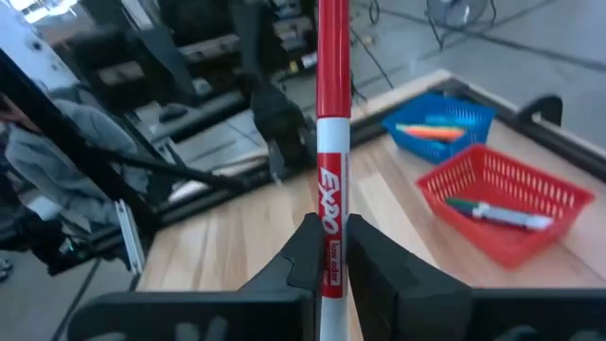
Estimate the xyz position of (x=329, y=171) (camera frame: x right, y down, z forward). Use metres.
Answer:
(0.009, 0.000, 0.099)

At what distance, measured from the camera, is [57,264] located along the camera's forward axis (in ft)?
2.300

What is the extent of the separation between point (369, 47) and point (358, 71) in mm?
719

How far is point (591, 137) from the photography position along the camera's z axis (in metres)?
1.495

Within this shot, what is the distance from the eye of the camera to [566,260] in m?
0.325

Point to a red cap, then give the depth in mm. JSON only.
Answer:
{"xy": [333, 66], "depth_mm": 98}

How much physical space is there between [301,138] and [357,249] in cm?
56.3

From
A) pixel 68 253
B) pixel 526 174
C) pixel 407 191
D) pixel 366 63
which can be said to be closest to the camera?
pixel 526 174

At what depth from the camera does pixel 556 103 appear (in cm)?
48.3

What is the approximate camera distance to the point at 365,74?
3.048 m

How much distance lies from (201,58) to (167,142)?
0.872m

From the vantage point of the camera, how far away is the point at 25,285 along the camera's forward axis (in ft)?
8.130

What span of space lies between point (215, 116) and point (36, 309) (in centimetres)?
226.7

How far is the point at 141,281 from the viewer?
1.892 feet

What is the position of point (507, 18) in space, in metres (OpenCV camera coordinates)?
(1.941, -1.458, 2.884)

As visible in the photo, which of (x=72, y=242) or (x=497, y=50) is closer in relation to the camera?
(x=72, y=242)

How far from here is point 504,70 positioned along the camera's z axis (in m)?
2.231

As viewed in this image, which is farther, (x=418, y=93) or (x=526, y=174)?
(x=418, y=93)
